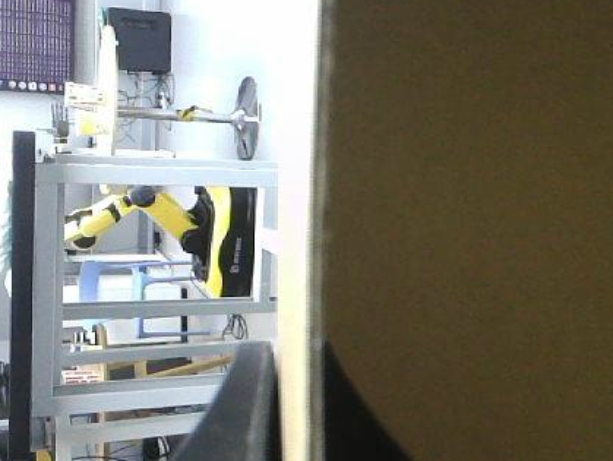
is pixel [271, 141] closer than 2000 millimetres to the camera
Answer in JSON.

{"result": false}

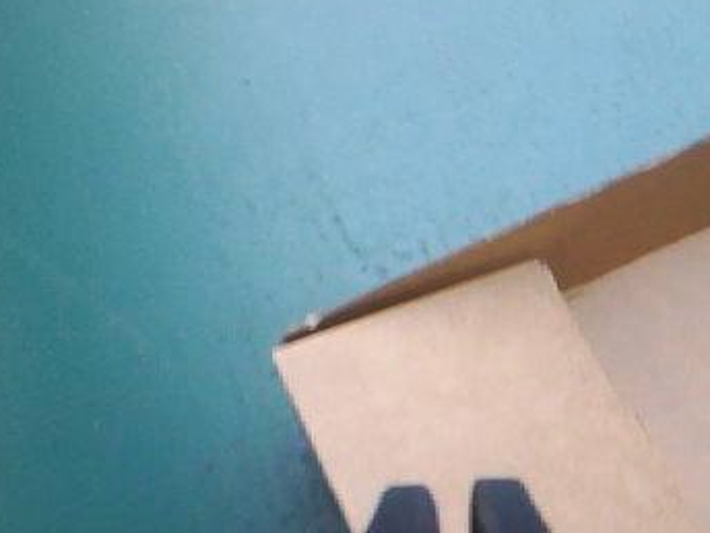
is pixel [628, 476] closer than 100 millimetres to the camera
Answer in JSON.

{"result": false}

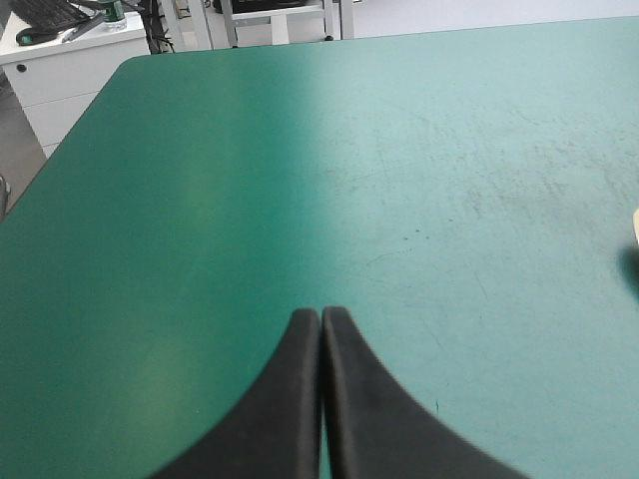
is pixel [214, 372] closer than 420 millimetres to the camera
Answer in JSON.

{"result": true}

